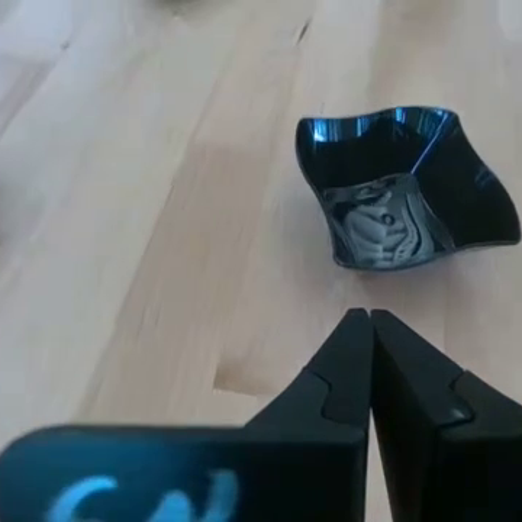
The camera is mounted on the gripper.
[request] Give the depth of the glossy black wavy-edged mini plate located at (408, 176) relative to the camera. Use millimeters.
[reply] approximately 248 mm
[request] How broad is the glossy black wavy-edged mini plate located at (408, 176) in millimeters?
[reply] approximately 82 mm
